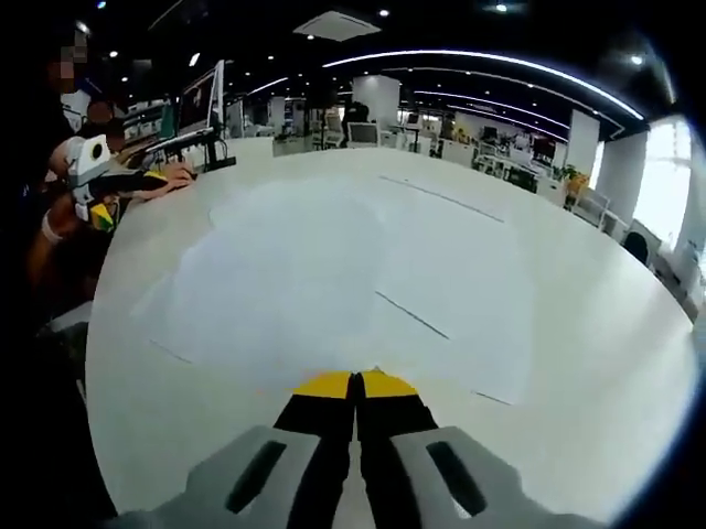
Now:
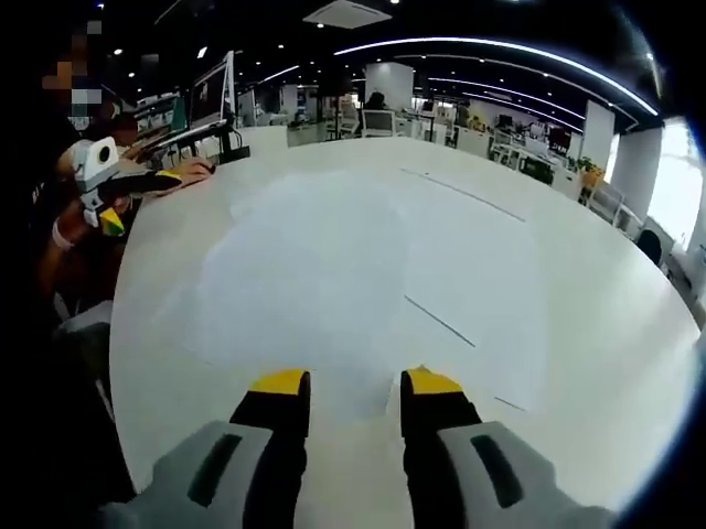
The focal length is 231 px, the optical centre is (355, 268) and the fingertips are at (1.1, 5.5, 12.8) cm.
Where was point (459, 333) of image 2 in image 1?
[436, 329]
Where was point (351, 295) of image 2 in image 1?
[324, 294]
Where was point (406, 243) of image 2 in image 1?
[383, 243]
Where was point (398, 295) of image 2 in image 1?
[373, 294]
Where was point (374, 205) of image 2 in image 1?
[353, 209]
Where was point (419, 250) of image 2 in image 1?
[396, 251]
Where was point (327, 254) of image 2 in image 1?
[302, 253]
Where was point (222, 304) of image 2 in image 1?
[195, 302]
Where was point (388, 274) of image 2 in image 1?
[364, 274]
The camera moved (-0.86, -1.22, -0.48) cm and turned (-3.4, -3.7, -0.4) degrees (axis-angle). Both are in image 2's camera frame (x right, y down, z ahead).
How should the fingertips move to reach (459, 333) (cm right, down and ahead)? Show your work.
Match in image 1: (436, 329)
Lens distortion: too large to triangulate
Depth: about 15.7 cm
Right of the camera: about 7.9 cm
Down from the camera: about 4.9 cm
Offset = (right, down, depth) - fingertips = (7.9, 4.9, 15.7) - (1.1, 5.5, 12.8) = (6.8, -0.6, 2.9) cm
Would the fingertips close on that exact spot? no
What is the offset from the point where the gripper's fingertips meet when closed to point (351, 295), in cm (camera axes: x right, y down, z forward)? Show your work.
Match in image 1: (324, 294)
Lens distortion: small
Without the rotation = (324, 294) rotated by (3.4, 3.7, 0.4) degrees = (339, 280)
Disparity in y = 280 - 295 = -15 px
Pixels from centre = 280 - 268 = 12 px
Depth = (focal length * move down - pixels from centre * move ahead) / disparity = (231 * (-1.22) - 12 * (-0.48)) / (-15) = (-281.82 - (-5.76)) / (-15) = -276.06 / (-15) = 18.4 cm
Right of the camera = (x - centre x) * depth / focal length = (351 - 355) * 18.4 / 231 = -0.3 cm
Down from the camera = (y - centre y) * depth / focal length = (295 - 268) * 18.4 / 231 = 2.2 cm
Offset = (right, down, depth) - fingertips = (-0.3, 2.2, 18.4) - (1.1, 5.5, 12.8) = (-1.4, -3.3, 5.6) cm
Would the fingertips close on that exact spot? no
